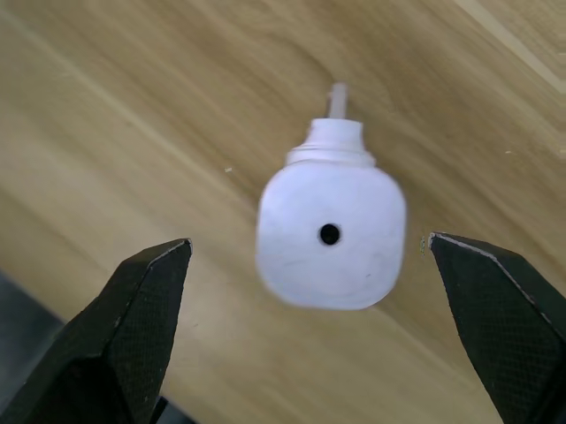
### Depth estimate for pixel column 511, row 407, please. Measure in inches.
2.7 in

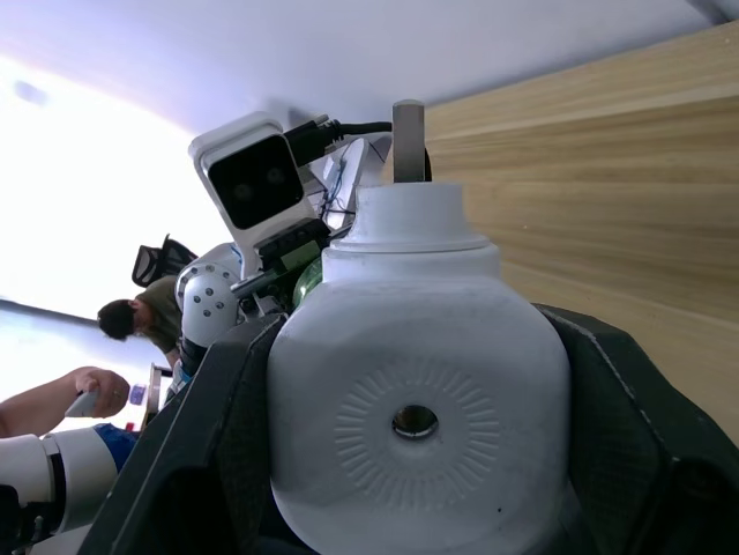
### Depth estimate for pixel column 255, row 511, please. Measure in inches.
2.9 in

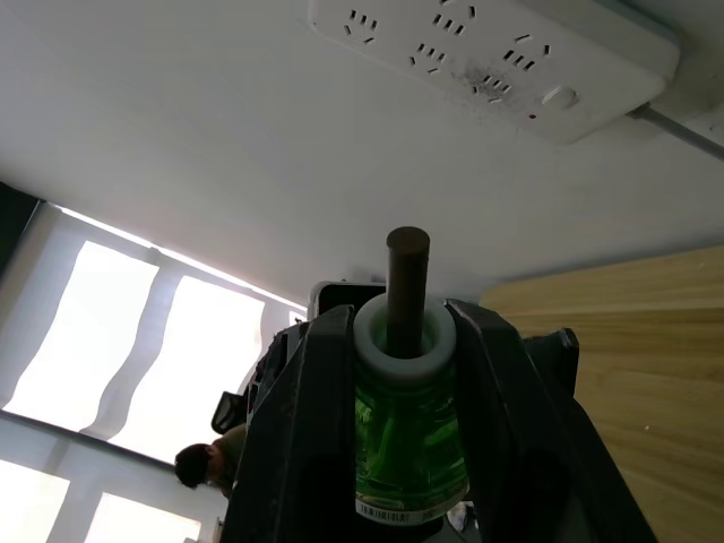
### Depth estimate for pixel column 266, row 96, please. Measure in inches.
15.2 in

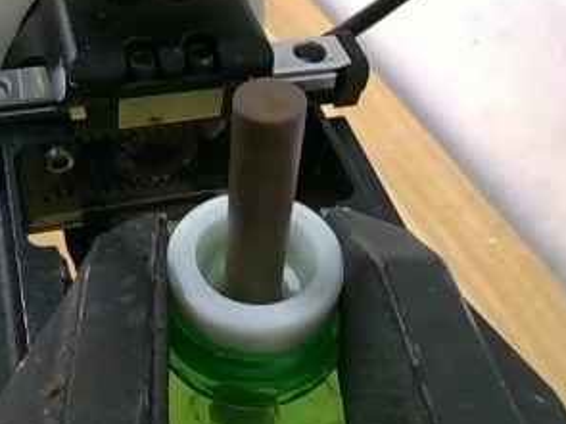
### Depth estimate for pixel column 488, row 290, please. Measure in inches.
14.5 in

